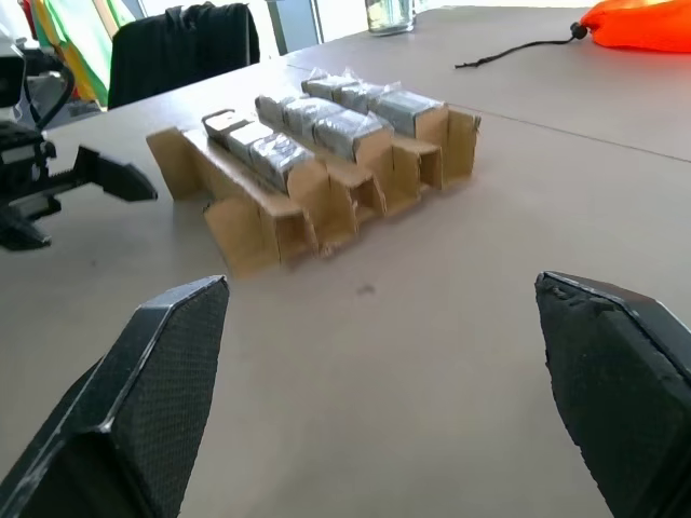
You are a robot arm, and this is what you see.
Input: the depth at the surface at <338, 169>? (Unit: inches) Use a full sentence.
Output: The range from the camera to the surface at <338, 169> is 9.6 inches.
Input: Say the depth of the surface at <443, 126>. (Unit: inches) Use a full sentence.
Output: The range from the camera to the surface at <443, 126> is 10.3 inches.
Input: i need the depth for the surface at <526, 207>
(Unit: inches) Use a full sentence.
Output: The depth at the surface at <526, 207> is 9.3 inches.
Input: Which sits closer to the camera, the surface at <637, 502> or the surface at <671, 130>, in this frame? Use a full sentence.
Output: Depth-wise, of the surface at <637, 502> and the surface at <671, 130>, the nearer is the surface at <637, 502>.
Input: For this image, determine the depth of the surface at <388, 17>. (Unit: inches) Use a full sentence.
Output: The surface at <388, 17> sits 26.8 inches from the camera.
